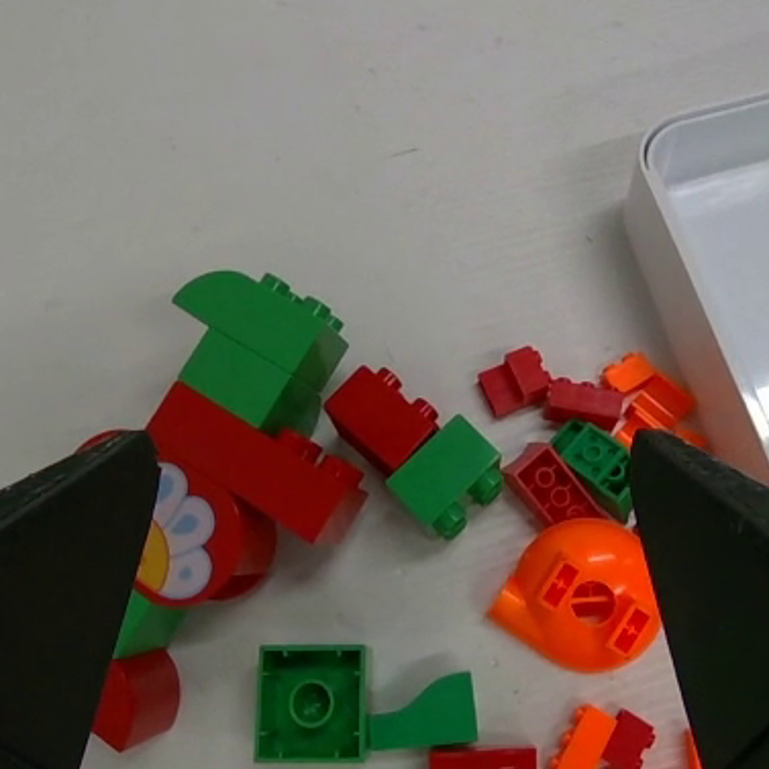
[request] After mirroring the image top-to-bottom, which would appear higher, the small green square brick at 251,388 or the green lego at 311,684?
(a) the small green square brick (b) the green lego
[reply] b
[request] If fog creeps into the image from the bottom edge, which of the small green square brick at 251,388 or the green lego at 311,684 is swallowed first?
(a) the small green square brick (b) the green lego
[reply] b
